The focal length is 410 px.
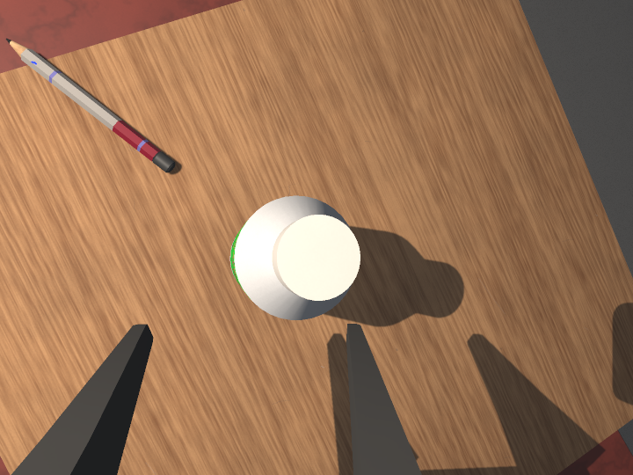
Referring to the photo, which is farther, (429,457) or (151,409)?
(429,457)

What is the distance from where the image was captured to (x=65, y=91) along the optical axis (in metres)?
0.236

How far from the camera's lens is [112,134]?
246 mm

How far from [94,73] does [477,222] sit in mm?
273

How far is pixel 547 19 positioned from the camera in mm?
1287

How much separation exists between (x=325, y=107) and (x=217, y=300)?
146 millimetres

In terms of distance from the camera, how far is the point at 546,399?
1.009 ft

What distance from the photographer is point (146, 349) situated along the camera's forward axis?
0.418 ft

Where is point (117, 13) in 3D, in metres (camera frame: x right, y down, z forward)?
(-0.122, -0.137, 0.250)

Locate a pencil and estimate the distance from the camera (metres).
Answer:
(93, 106), 0.237 metres

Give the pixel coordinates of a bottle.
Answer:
(297, 258)

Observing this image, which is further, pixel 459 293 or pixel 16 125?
pixel 459 293

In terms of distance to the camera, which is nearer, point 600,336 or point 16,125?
point 16,125

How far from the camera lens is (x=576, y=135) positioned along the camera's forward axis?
4.238 ft

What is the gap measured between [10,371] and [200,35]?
228mm

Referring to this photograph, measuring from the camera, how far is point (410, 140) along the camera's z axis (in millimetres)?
292

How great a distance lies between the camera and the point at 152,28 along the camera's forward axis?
254mm

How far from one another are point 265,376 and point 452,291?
14.3 cm

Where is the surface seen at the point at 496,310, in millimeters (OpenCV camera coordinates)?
(133, 53, 301)
